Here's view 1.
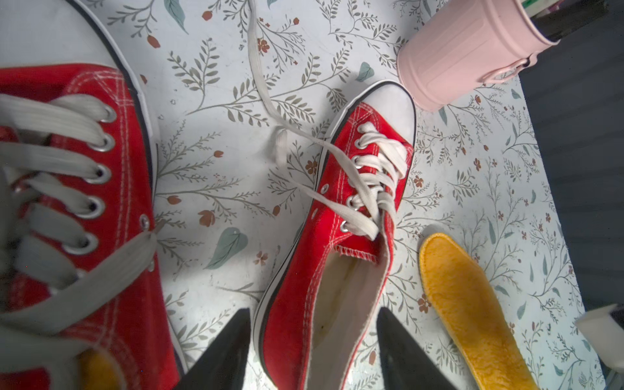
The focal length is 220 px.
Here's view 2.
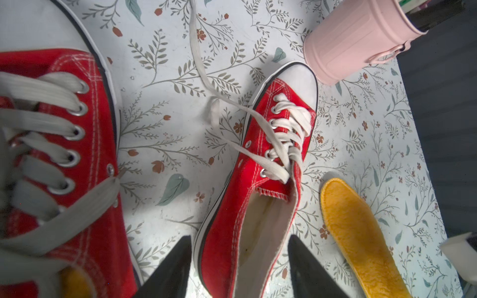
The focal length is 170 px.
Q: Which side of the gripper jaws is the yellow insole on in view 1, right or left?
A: Right.
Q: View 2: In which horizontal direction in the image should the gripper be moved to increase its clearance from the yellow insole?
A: Left.
